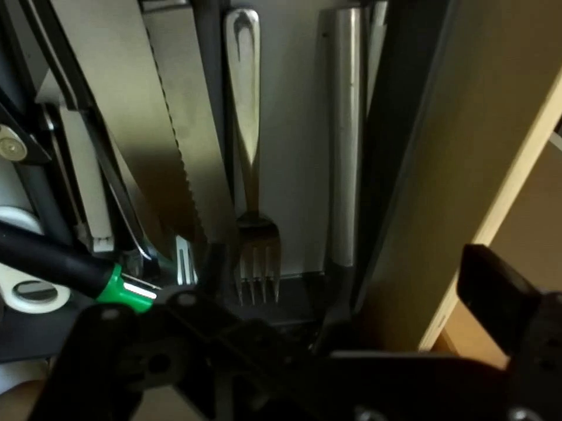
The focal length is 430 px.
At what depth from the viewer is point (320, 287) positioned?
14.14 inches

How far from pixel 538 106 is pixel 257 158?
0.501 feet

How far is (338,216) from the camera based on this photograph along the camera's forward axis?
0.27 m

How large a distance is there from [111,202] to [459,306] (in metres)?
0.26

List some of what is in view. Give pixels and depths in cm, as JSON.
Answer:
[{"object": "drawer", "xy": [474, 146], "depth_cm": 23.3}, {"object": "fork", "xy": [249, 140], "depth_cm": 26.7}]

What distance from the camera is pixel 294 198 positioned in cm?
31.6

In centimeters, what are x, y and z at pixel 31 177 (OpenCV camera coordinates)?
(-14.9, -2.0, 24.9)

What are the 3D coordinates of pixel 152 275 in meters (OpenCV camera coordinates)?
(-0.097, 0.049, 0.320)

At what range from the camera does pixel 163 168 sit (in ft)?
0.84

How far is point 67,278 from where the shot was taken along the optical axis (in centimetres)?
27.7

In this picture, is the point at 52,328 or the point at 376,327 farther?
the point at 376,327

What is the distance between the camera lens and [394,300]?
33.2cm

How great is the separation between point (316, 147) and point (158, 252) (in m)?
0.13

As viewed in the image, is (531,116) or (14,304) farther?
(14,304)

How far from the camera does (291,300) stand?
35.6 centimetres

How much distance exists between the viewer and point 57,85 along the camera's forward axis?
22.1 centimetres

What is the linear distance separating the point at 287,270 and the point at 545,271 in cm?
63.7

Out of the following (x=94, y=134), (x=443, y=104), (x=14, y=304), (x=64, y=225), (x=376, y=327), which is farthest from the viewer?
(x=376, y=327)
